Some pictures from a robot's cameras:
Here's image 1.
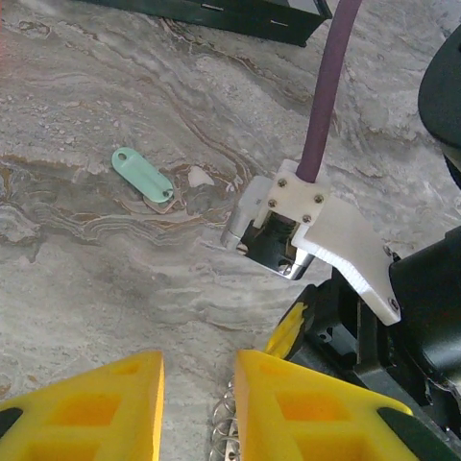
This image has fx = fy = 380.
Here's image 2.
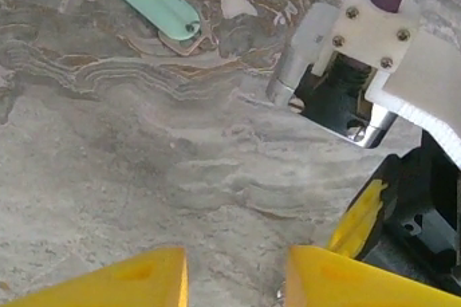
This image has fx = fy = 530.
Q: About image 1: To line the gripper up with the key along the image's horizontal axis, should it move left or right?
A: Left.
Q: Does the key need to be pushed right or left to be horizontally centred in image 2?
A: Right.
